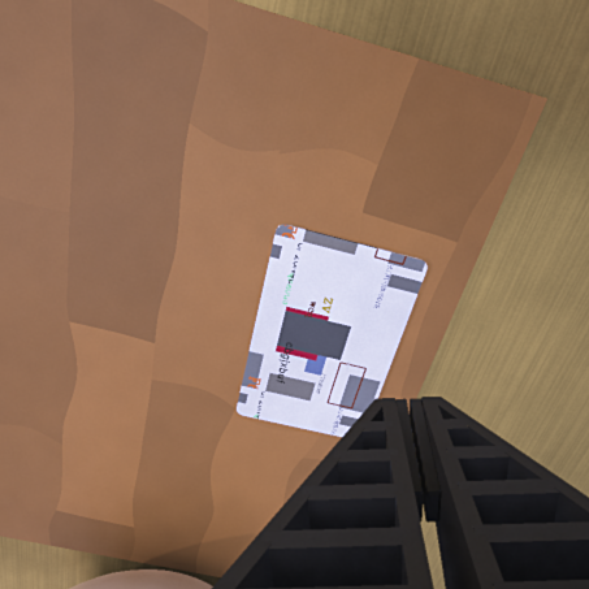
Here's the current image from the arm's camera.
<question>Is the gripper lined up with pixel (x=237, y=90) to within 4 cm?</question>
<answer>nope</answer>
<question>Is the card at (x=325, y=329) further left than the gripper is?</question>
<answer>yep</answer>
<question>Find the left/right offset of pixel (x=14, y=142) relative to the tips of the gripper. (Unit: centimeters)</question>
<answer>left 11.7 cm</answer>
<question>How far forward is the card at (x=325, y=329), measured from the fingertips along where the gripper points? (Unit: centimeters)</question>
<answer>about 8.9 cm</answer>
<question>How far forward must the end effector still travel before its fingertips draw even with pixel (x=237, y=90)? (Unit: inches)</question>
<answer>about 3.4 in</answer>
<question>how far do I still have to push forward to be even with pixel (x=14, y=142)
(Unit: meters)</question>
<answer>about 0.088 m</answer>
